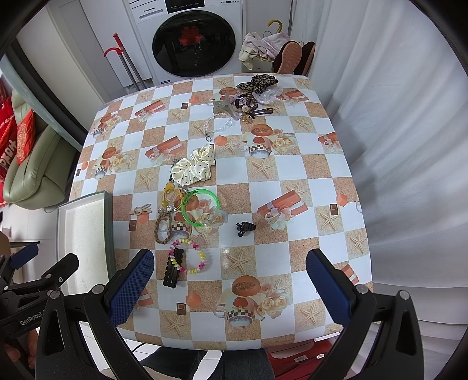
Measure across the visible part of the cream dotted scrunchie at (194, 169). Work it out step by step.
Actual size ≈ 9.7 cm
Edge pixels: (172, 177), (214, 158)
Apparent size = sqrt((214 - 172)^2 + (177 - 158)^2) = 46 px
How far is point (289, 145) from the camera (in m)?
0.397
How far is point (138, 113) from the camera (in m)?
0.461
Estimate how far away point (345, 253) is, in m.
0.309
